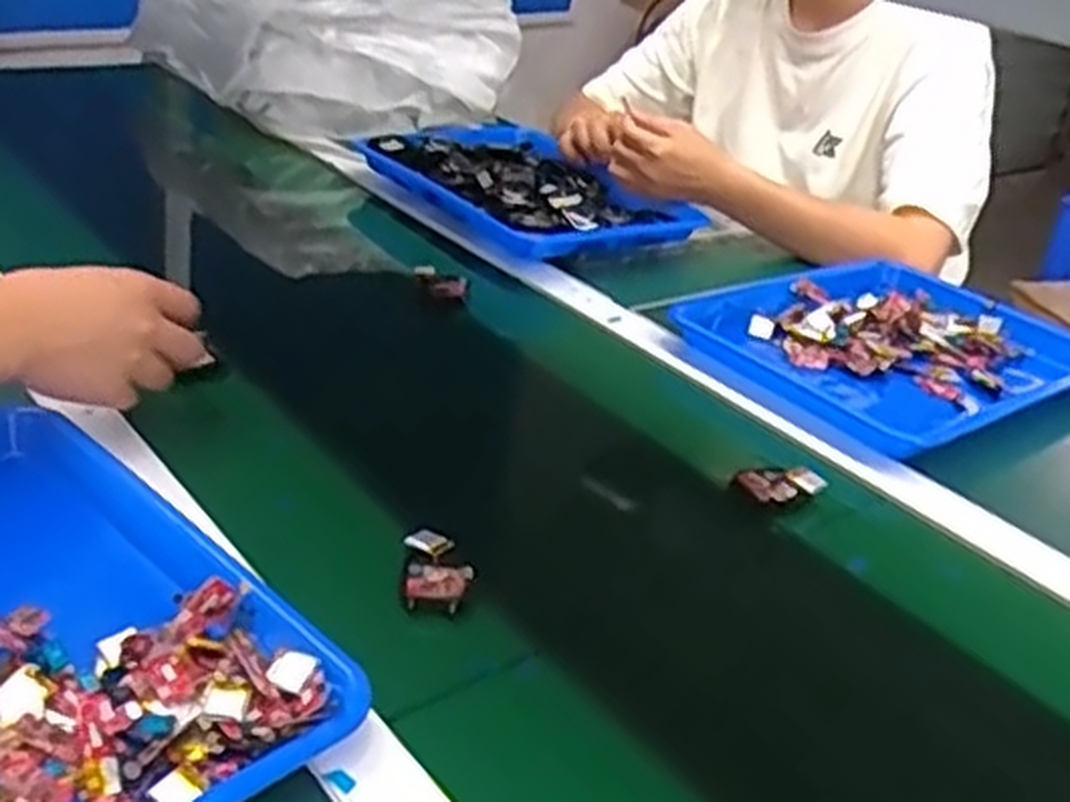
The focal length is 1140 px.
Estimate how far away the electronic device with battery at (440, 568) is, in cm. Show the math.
Edges: (444, 534), (444, 612)
Actual span: about 4.3 cm
Span in the image = 612 - 534 = 78 px
Depth = focal length * actual span / span in the image = 1140 * 4.3 / 78 = 62.8 cm
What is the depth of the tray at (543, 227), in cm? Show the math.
Edges: (358, 149), (709, 223)
Actual span: about 37.3 cm
Span in the image = sqrt((709 - 358)^2 + (223 - 149)^2) = 359 px
Depth = focal length * actual span / span in the image = 1140 * 37.3 / 359 = 118.4 cm
